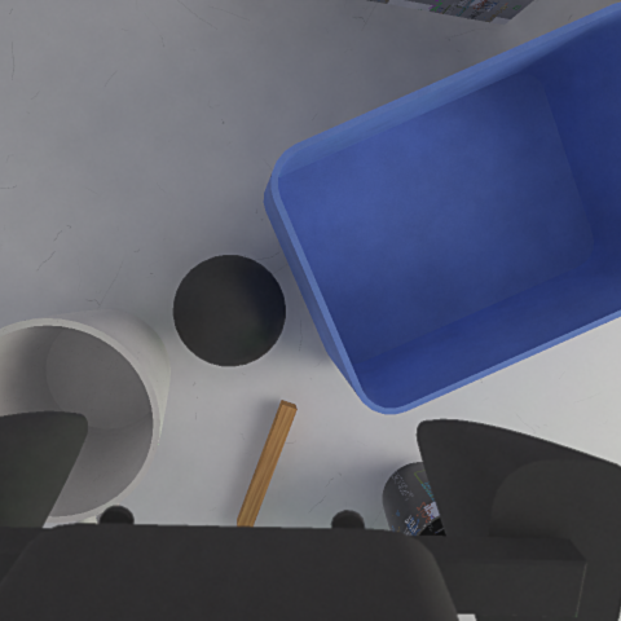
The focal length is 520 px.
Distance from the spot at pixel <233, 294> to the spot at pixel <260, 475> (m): 0.139
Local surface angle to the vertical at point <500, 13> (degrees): 0
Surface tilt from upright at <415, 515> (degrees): 3
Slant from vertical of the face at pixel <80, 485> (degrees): 5
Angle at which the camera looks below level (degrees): 80
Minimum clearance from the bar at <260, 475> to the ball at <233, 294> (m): 0.043
